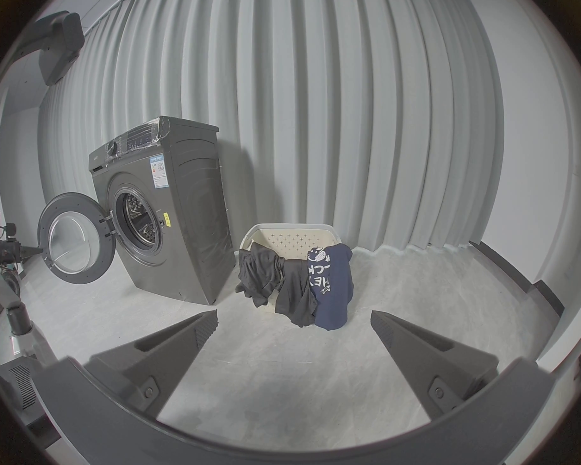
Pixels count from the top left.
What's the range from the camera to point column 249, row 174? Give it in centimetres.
The depth is 95.0 cm.
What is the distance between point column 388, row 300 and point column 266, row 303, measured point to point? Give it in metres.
Estimated: 0.615 m.
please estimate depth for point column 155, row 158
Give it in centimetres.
About 42.0 cm from the camera.
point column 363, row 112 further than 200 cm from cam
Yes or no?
no
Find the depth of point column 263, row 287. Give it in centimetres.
Roughly 55.2 cm.
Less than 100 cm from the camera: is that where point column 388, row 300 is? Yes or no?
yes
